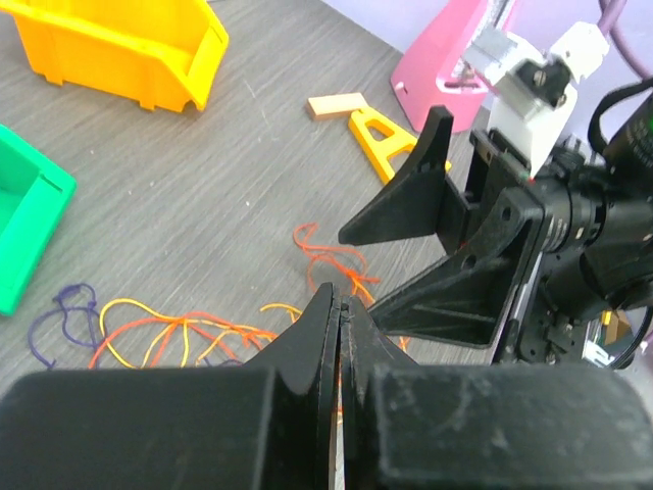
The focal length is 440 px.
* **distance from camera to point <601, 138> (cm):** 27.7
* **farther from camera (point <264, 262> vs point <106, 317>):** point <264, 262>
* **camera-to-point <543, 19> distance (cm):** 57.3
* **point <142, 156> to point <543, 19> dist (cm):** 53.4
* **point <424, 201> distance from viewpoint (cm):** 32.6
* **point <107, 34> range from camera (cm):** 40.2
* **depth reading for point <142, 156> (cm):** 44.2
